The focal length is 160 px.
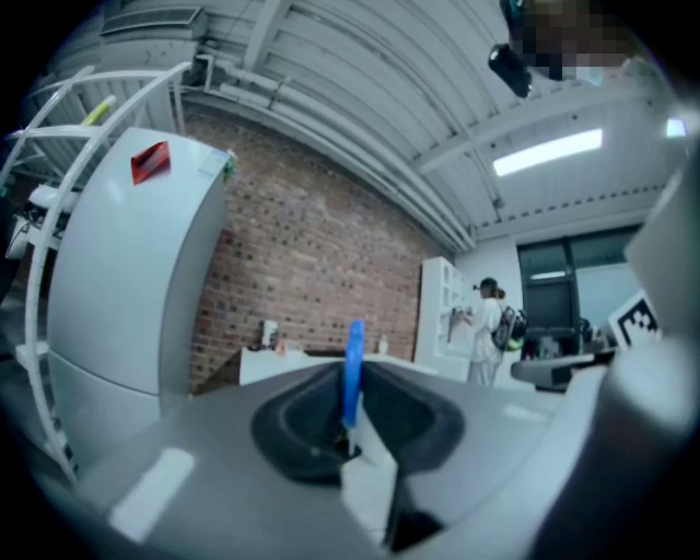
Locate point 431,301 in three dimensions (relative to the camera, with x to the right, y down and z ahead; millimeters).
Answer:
(945, 246, 1822)

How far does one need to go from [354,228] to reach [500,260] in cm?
265.7

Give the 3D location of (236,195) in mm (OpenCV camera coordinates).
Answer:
(-792, -592, 935)

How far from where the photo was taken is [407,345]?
1.802 metres

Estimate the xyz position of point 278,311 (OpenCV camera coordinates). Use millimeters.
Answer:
(-492, 208, 1054)

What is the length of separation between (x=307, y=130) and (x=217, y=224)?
1.113 metres

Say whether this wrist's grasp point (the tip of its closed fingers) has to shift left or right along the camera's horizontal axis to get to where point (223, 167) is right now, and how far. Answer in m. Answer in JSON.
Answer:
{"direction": "left", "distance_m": 0.463}

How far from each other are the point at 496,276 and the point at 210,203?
137.97 inches

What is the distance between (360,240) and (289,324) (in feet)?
3.188

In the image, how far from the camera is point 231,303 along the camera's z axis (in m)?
0.885

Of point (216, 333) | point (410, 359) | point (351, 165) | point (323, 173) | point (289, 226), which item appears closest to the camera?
point (216, 333)

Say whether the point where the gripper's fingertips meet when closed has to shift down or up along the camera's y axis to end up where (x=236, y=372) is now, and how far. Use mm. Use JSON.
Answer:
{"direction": "down", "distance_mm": 531}

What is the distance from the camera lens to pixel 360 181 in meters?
1.631

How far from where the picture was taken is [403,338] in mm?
1768

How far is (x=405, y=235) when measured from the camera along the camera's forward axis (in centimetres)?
197.7

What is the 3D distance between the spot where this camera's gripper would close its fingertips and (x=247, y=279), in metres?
1.083

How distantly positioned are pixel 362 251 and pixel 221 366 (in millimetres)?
1428

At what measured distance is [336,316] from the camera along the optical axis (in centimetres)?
130.7

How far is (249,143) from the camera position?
3.210 feet

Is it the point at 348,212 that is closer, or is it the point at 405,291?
the point at 348,212

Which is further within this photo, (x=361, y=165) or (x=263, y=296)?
(x=361, y=165)

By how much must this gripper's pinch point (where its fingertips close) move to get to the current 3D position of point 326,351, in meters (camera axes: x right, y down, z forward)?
(-0.192, 0.481, 1.062)

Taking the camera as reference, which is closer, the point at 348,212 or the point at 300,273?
the point at 300,273

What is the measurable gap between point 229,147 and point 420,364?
2.764 meters

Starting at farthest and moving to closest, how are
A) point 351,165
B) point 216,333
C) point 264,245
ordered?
point 351,165, point 264,245, point 216,333

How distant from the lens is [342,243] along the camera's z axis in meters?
1.416

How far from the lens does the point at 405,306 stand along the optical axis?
1.833 metres
